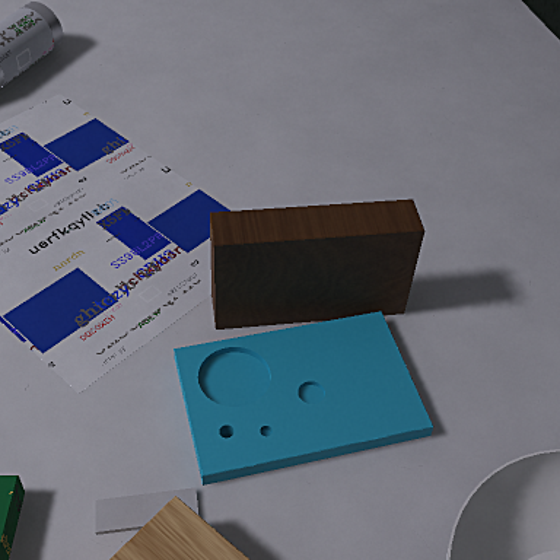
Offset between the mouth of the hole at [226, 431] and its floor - 1.1 cm
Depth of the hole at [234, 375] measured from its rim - 0.6 cm
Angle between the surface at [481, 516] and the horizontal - 53°
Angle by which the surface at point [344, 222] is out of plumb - 90°
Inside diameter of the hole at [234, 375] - 5.2 cm
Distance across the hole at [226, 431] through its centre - 1.0 cm
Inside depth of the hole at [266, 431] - 0.5 cm
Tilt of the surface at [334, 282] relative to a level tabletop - 90°
